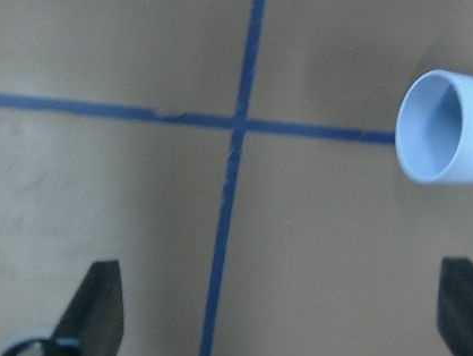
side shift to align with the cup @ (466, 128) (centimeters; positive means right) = +13.2
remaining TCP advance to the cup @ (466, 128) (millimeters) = 197
